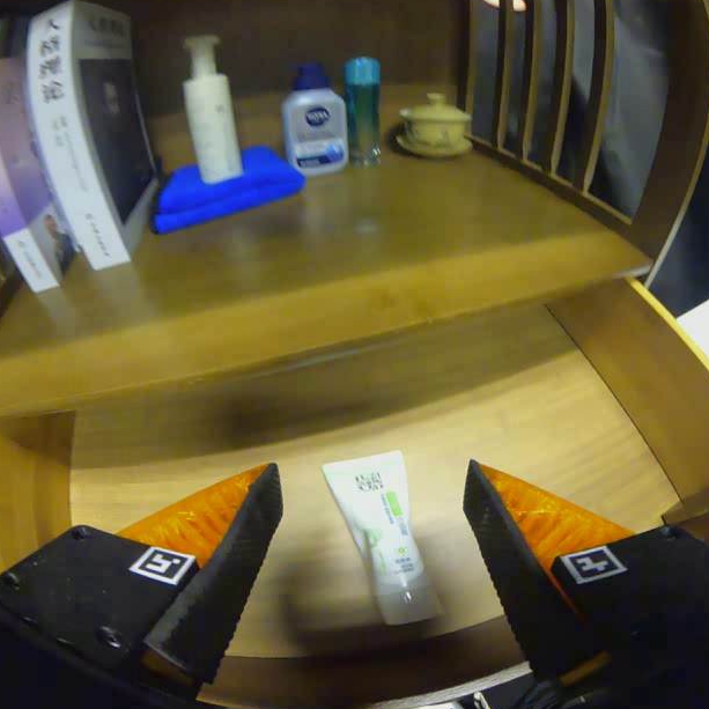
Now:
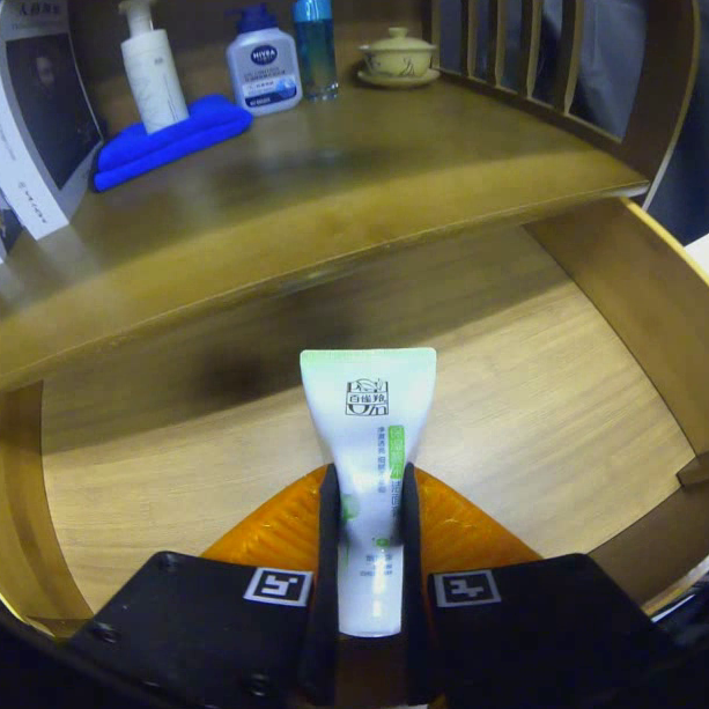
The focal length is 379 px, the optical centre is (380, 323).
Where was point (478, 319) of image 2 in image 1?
[492, 381]
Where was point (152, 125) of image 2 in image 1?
[209, 173]
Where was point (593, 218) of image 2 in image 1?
[601, 295]
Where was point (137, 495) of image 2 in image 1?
hidden
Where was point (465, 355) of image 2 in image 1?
[479, 412]
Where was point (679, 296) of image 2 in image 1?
[670, 365]
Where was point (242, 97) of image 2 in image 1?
[293, 156]
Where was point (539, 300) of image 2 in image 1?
[548, 365]
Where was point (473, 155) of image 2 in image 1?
[501, 236]
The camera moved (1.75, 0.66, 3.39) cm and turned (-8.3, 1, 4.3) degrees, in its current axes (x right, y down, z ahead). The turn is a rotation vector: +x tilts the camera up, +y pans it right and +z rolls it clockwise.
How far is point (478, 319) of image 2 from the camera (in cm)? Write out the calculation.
Same point in image 1: (492, 381)
Lens distortion: too large to triangulate
Depth ≈ 25.8 cm
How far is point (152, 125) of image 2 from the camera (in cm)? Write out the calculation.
Same point in image 1: (209, 173)
Lens distortion: too large to triangulate
Depth ≈ 24.1 cm
